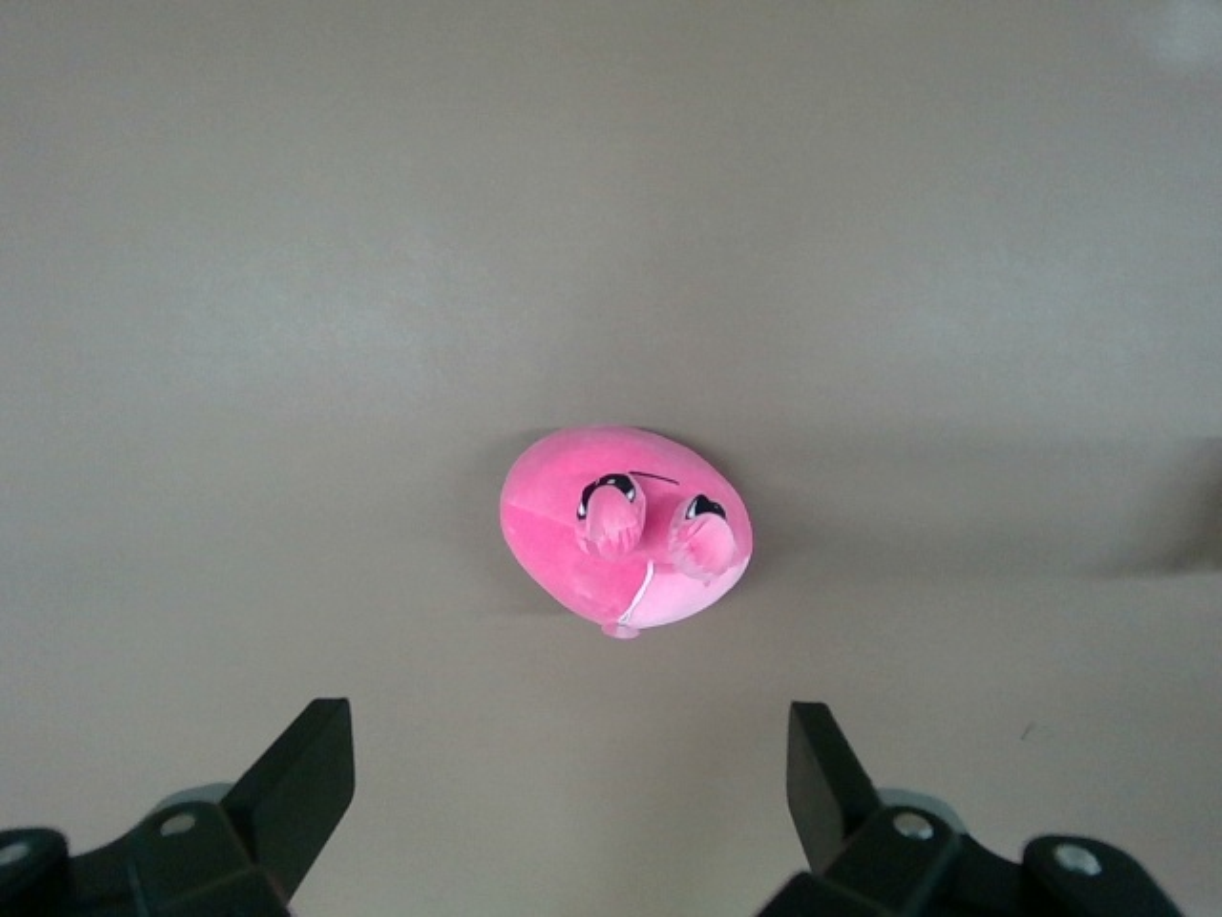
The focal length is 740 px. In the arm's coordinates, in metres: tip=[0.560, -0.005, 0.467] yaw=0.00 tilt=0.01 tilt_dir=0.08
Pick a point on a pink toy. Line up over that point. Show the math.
Pink toy: pixel (621, 520)
Spot straight below the gripper: (594, 524)
Error right in the picture ~ 0.016 m
Error up in the picture ~ 0.003 m
Picture right, in the arm's axes = (cos(yaw), sin(yaw)) = (cos(0.00), sin(0.00)) = (1.000, 0.000)
Picture up, in the arm's axes = (-sin(yaw), cos(yaw)) = (0.000, 1.000)
Move = error right * picture right + error up * picture up = 0.016 * (1.000, 0.000) + 0.003 * (0.000, 1.000) = (0.016, 0.003) m
Goal = tip + move = (0.560, -0.005) + (0.016, 0.003) = (0.576, -0.002) m
Distance to move = sqrt(0.016**2 + 0.003**2) = 0.016 m
Lined up before moving (within 0.02 m)? 0.016 < 0.02, so yes
